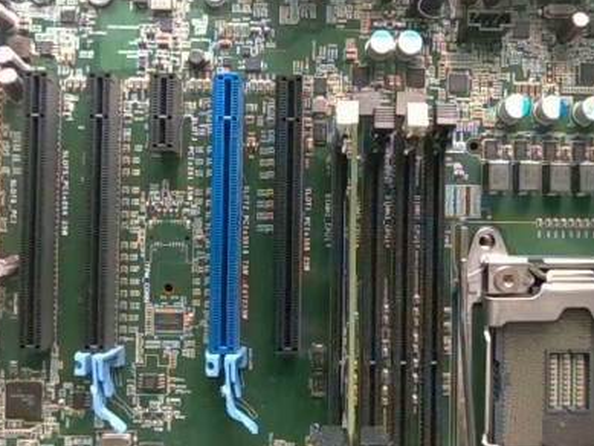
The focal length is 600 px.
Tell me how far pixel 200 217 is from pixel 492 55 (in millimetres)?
115

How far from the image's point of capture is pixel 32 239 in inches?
7.83

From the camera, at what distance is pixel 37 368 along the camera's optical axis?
20.4 centimetres

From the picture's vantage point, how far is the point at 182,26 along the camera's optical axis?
206mm

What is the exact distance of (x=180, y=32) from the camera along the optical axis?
0.676 ft

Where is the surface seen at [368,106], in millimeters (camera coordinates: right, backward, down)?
(24, -200, -39)

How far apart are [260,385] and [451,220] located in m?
0.086

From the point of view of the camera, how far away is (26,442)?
20.3 centimetres

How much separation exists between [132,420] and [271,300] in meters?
0.062

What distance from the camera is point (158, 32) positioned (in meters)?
0.206

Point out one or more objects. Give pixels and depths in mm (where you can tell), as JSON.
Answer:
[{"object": "ram", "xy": [351, 290]}, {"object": "CPU socket", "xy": [574, 374], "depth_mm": 201}]

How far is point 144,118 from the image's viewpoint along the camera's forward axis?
0.674ft

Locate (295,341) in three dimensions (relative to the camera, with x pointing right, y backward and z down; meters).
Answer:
(0.000, -0.198, 0.039)

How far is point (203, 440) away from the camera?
0.667 feet

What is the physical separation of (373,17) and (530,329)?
0.119 metres
